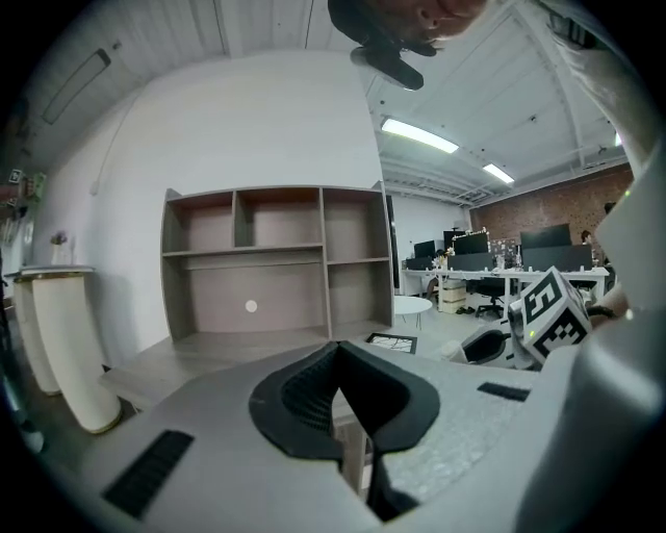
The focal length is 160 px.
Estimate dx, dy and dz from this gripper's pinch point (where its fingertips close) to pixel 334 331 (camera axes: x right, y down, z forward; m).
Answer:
(-0.008, 0.211, 0.485)

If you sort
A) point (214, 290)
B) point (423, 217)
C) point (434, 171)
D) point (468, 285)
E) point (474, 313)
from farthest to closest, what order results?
point (423, 217)
point (468, 285)
point (434, 171)
point (474, 313)
point (214, 290)

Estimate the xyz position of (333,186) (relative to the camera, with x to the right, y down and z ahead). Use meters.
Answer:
(-0.004, -0.295, 0.555)

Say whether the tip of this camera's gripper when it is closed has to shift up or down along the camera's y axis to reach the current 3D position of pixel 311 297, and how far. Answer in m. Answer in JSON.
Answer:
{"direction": "down", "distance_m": 0.085}

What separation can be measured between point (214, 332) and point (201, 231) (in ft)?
1.458

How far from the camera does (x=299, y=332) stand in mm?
598

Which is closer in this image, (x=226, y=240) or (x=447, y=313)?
(x=226, y=240)

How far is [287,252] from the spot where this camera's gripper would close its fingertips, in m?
0.566

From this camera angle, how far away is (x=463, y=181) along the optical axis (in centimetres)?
288.5

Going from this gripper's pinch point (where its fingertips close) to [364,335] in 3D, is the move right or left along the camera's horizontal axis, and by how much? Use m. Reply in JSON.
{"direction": "right", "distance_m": 0.102}

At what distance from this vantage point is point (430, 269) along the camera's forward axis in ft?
9.334

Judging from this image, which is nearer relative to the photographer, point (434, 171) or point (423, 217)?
point (434, 171)

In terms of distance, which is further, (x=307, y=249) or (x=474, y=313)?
(x=474, y=313)

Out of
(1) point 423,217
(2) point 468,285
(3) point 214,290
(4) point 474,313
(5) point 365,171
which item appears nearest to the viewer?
(3) point 214,290

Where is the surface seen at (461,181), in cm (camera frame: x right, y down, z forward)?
(305.2, -201.0, 289.8)

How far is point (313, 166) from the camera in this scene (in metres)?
0.662

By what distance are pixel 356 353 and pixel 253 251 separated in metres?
0.562

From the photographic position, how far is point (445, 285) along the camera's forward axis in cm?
249.0

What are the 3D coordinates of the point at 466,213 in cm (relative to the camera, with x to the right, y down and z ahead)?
(460.8, -178.7, 437.8)

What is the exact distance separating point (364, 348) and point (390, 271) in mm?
542

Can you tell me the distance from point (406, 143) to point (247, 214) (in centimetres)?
279.6

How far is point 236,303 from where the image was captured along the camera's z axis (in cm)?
58.7

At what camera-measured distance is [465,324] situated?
194.2cm

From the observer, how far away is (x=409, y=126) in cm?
131.9

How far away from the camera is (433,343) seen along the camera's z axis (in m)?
0.418

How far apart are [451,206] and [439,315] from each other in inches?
150.47
